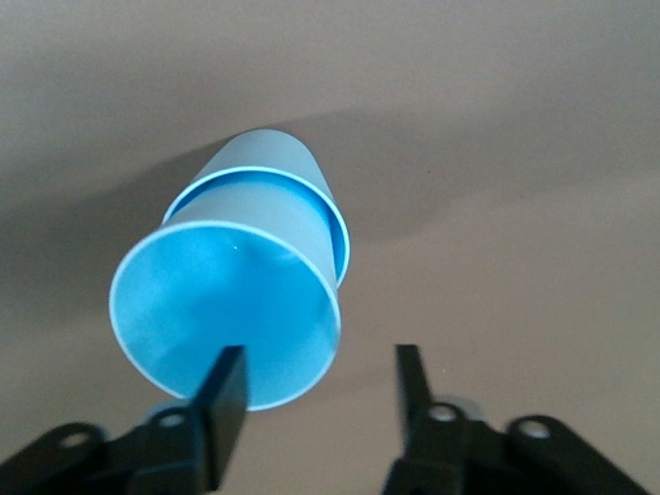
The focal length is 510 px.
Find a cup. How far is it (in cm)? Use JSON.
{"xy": [242, 265], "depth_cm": 25.1}
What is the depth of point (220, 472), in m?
0.125
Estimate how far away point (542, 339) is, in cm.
34.4
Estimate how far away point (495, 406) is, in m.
0.365
